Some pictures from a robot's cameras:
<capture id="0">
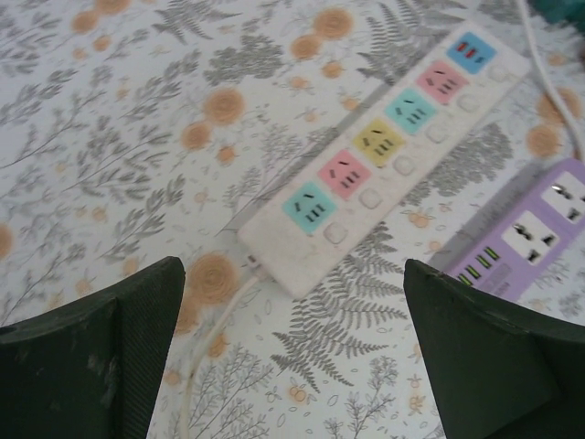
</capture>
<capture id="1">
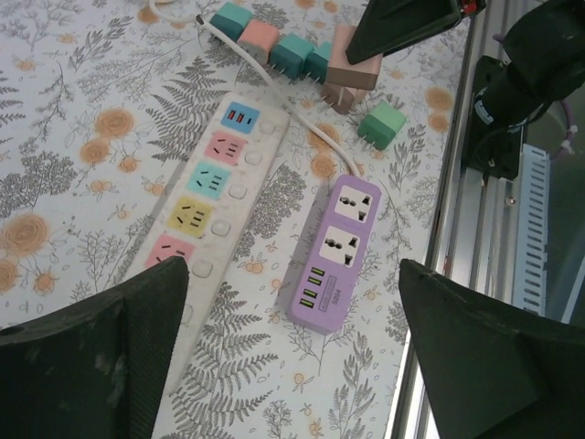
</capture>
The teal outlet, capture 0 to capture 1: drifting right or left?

left

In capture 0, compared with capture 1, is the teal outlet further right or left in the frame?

right

